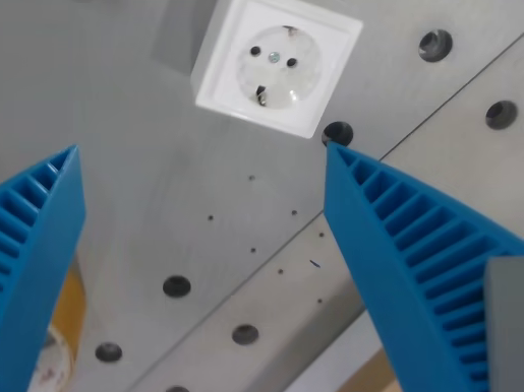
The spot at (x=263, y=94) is 4 cm above the table.
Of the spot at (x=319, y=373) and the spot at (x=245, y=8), the spot at (x=245, y=8) is higher.
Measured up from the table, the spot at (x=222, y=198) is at 0 cm.
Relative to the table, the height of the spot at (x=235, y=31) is 5 cm.
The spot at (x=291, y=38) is 4 cm above the table.
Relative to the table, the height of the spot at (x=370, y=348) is 3 cm.
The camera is 32 cm above the table.
